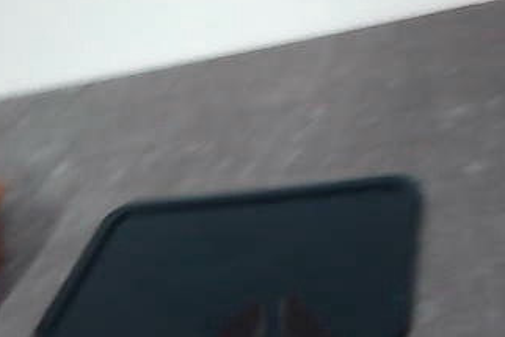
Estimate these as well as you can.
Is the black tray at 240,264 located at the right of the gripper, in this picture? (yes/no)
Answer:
no
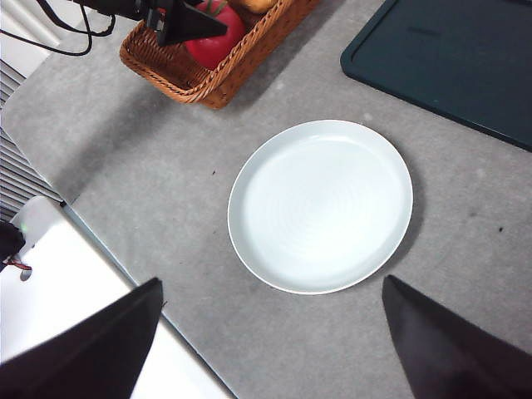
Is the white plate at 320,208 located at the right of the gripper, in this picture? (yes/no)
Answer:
yes
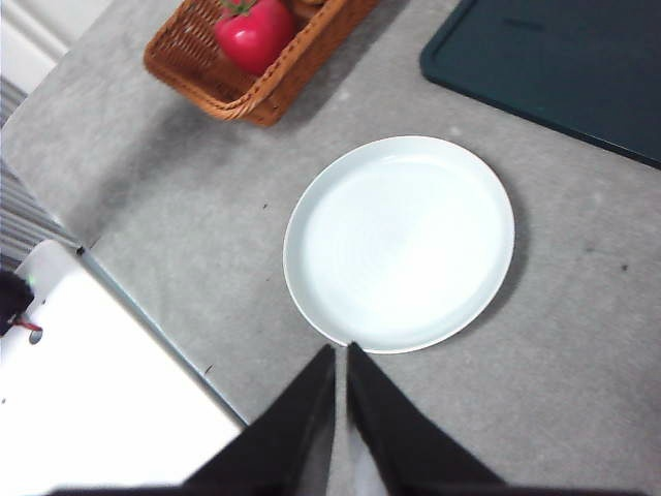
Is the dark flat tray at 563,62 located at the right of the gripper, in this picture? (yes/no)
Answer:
yes
